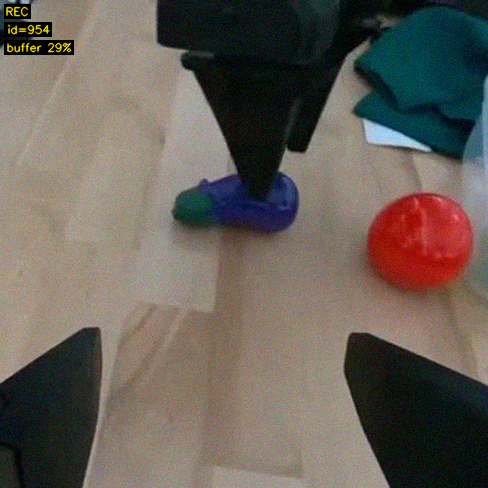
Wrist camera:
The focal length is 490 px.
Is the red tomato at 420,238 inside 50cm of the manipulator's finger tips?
yes
